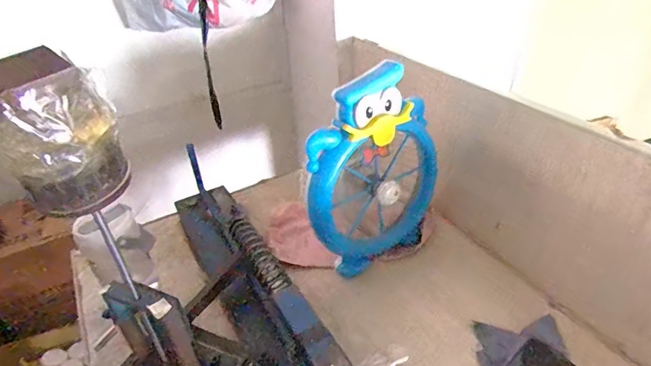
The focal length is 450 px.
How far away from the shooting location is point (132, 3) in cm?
94.1

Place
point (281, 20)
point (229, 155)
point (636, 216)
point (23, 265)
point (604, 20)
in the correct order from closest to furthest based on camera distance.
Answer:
1. point (636, 216)
2. point (23, 265)
3. point (281, 20)
4. point (229, 155)
5. point (604, 20)

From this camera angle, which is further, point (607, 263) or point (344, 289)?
point (344, 289)

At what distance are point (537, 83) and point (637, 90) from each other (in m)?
0.49

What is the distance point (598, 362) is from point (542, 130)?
324mm

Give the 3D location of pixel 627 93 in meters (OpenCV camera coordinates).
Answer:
(1.433, -0.425, 2.139)

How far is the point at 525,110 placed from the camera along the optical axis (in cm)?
59.2

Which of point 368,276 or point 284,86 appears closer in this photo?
point 368,276

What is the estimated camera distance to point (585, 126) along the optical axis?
53.6cm

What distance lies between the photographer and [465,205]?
2.500 feet

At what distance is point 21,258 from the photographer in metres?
1.03

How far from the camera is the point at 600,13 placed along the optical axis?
1898 mm

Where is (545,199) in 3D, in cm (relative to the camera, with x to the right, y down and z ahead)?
(31.1, 2.3, 63.8)

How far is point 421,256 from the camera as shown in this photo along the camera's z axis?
75.4cm

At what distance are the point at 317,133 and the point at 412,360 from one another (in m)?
0.33

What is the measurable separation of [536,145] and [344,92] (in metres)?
0.27

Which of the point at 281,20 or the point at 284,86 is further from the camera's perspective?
the point at 284,86

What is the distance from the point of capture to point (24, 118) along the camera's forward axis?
0.22 meters

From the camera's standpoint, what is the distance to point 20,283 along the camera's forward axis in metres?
1.06

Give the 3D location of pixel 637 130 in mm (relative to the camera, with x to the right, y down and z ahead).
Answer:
(1647, -279, 2376)

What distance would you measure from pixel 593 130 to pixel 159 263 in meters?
0.68

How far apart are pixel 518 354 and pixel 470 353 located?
2.60 inches

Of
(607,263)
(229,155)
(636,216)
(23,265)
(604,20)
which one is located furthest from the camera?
(604,20)
